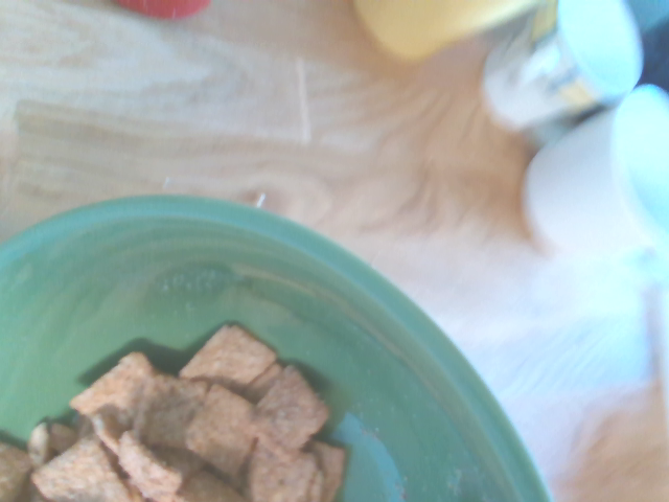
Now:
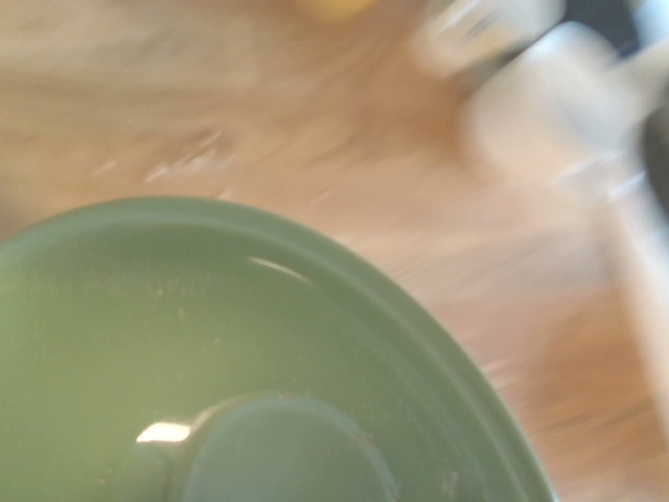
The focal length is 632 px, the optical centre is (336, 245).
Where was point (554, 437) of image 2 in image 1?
out of view
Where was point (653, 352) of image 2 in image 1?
out of view
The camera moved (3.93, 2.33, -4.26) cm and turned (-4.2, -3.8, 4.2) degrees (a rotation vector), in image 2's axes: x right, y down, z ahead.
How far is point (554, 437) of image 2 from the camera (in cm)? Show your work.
In image 1: out of view, so can't triangulate
Depth ≈ 44.2 cm
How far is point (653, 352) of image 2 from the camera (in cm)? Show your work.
In image 1: out of view, so can't triangulate
Depth ≈ 51.2 cm
